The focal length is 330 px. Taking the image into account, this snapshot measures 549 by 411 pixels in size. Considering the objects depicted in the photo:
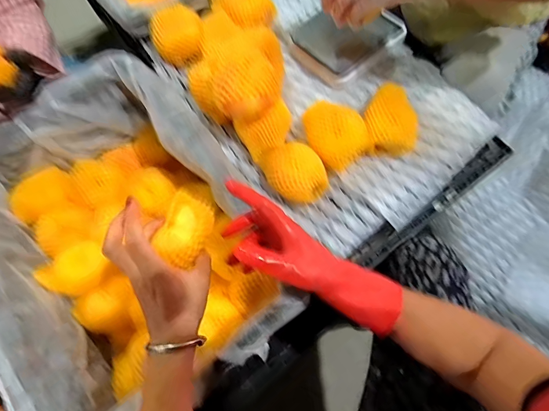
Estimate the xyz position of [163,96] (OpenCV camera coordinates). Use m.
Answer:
(-0.181, -0.182, 0.540)

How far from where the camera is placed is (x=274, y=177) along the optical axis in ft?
1.622

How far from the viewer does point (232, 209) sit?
0.467 metres

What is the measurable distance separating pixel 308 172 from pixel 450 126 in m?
0.250

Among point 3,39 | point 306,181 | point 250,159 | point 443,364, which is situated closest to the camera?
point 443,364

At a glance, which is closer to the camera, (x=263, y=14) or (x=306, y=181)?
(x=306, y=181)

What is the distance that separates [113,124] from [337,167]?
0.437m

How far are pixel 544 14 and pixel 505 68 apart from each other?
10.20 inches

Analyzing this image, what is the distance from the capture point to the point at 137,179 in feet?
2.015

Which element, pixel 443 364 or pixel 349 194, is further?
pixel 349 194

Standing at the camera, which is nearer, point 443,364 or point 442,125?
point 443,364

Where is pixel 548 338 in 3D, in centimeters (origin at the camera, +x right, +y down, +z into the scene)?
(65.7, 31.7, 78.5)

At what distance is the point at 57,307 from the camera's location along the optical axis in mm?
536

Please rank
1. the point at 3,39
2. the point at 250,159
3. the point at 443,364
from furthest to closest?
the point at 3,39 → the point at 250,159 → the point at 443,364

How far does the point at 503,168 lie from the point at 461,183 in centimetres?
37.0

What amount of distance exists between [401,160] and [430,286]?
20.3 cm

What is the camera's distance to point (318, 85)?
23.03 inches

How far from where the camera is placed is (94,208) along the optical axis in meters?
0.618

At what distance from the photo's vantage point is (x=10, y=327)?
1.470ft

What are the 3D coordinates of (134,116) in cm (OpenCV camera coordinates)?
(-27.6, -18.1, 65.9)

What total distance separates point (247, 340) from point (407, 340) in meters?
0.187

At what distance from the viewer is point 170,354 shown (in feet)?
1.115

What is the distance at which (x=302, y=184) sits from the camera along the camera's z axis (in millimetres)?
472
